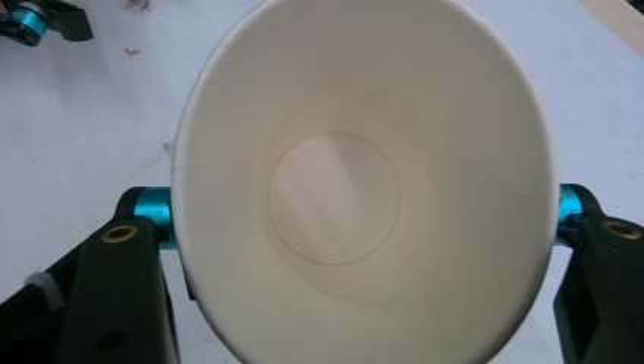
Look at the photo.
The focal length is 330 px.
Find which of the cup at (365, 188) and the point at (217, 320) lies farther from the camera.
The cup at (365, 188).
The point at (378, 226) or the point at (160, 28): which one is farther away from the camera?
The point at (160, 28).
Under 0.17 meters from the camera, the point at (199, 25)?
No.
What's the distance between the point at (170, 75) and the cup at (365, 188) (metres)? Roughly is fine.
0.20 meters.
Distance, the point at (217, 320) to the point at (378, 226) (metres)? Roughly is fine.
0.06 meters.
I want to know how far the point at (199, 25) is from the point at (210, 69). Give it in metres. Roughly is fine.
0.23 meters.
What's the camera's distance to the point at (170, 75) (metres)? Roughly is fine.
0.25 meters.
